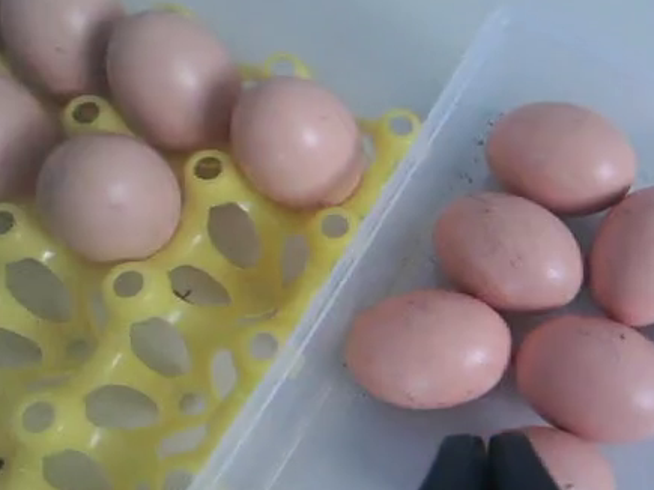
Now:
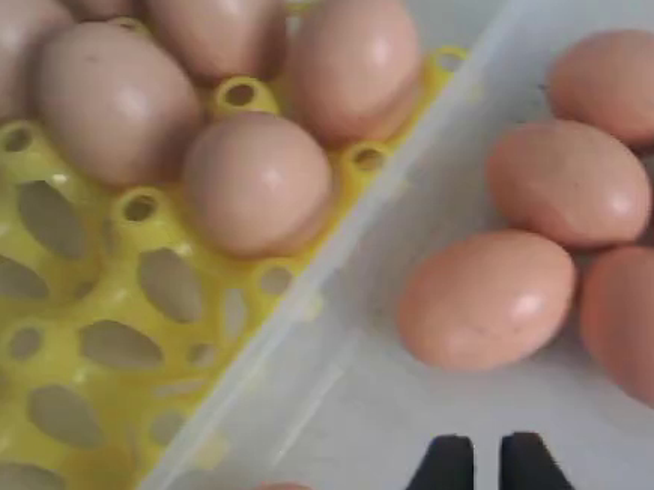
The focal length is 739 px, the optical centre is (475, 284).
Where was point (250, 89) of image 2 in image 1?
[217, 163]
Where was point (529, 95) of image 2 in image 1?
[473, 151]
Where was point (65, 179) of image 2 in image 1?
[51, 255]
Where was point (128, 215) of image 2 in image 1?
[119, 291]
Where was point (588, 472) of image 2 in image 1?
out of view
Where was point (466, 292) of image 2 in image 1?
[425, 359]
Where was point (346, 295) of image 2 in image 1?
[316, 356]
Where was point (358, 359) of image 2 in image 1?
[327, 407]
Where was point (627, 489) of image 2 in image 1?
out of view
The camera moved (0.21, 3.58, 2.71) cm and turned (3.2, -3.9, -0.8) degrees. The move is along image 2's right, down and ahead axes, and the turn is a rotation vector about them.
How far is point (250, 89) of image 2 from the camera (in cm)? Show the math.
Same point in image 1: (217, 163)
Lens distortion: small
Corrected for the turn = (217, 163) rotated by (-3.2, 3.9, 0.8) degrees = (275, 204)
Shift in y = 204 - 89 = 115 px
Pixels from centre = 204 - 284 = -80 px
Depth = (focal length * move down - pixels from centre * move ahead) / shift = (739 * 3.58 - (-80) * 2.71) / 115 = (2645.62 - (-216.8)) / 115 = 2862.42 / 115 = 24.9 cm
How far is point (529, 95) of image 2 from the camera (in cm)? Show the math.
Same point in image 1: (473, 151)
Lens distortion: small
Corrected for the turn = (473, 151) rotated by (-3.2, 3.9, 0.8) degrees = (525, 193)
Shift in y = 193 - 95 = 98 px
Pixels from centre = 193 - 284 = -91 px
Depth = (focal length * move down - pixels from centre * move ahead) / shift = (739 * 3.58 - (-91) * 2.71) / 98 = (2645.62 - (-246.61)) / 98 = 2892.23 / 98 = 29.5 cm
